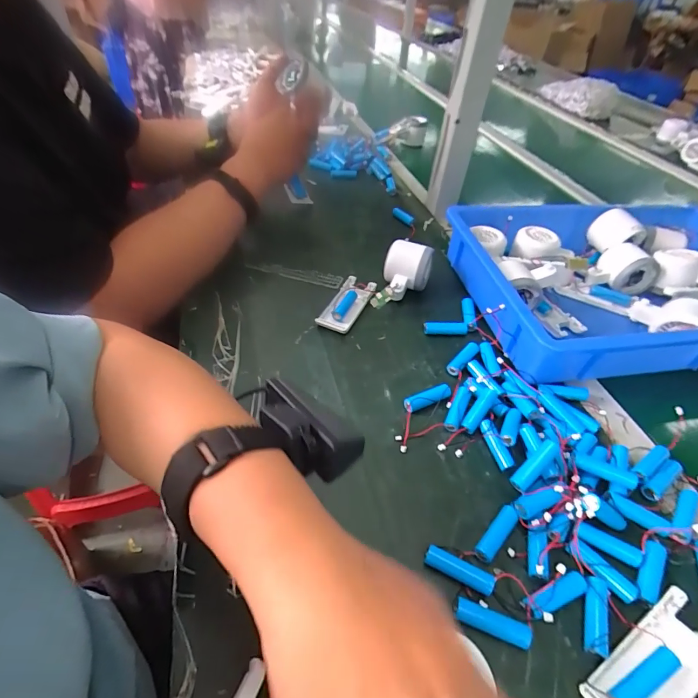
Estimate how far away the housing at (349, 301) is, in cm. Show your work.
Opposite edges: (370, 281), (332, 330)
True size ≈ 7.8 cm
Size in pixels = √((370 - 332)² + (330 - 281)²) = 62 px
Focal length ≈ 410 px
Distance from the camera = focal length × true size / size in pixels = 410 × 7.8 / 62 = 51.6 cm
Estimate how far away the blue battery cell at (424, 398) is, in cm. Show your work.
Opposite edges: (404, 407), (450, 388)
True size ≈ 5.2 cm
Size in pixels = √((450 - 404)² + (407 - 388)²) = 50 px
Distance from the camera = focal length × true size / size in pixels = 410 × 5.2 / 50 = 42.6 cm
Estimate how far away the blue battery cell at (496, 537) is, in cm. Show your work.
Opposite edges: (515, 507), (480, 558)
True size ≈ 4.9 cm
Size in pixels = √((515 - 480)² + (558 - 507)²) = 62 px
Distance from the camera = focal length × true size / size in pixels = 410 × 4.9 / 62 = 32.4 cm
